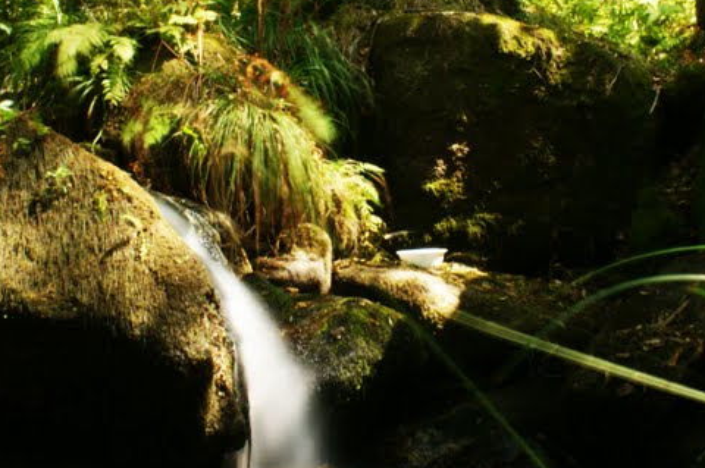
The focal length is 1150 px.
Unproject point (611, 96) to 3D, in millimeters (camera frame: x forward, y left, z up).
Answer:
(7918, -1800, 959)

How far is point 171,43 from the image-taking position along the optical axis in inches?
301

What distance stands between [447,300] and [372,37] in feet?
8.04

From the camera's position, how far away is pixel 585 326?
6458 millimetres

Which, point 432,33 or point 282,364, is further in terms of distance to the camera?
point 432,33

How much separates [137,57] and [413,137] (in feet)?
6.39

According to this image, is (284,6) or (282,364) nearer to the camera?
(282,364)

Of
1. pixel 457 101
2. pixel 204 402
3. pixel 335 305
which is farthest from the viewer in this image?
pixel 457 101

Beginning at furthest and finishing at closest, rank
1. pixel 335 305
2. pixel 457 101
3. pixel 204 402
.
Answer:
pixel 457 101, pixel 335 305, pixel 204 402

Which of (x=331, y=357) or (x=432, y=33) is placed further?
(x=432, y=33)

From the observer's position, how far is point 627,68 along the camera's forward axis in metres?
8.04

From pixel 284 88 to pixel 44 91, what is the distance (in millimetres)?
1563

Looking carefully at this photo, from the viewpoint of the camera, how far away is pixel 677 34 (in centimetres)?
934

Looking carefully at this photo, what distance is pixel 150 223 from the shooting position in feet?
17.5

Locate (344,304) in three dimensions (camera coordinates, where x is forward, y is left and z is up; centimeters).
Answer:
(626, 4, -38)

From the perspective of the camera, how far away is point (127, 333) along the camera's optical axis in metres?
4.99

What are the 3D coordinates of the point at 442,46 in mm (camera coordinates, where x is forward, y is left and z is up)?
(7893, -626, 1304)

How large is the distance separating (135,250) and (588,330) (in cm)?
264

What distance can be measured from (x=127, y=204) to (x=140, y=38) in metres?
2.68

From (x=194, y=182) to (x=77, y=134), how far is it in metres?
0.98

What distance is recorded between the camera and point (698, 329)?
19.2 ft

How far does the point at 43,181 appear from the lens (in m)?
5.17

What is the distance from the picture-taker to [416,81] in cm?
791
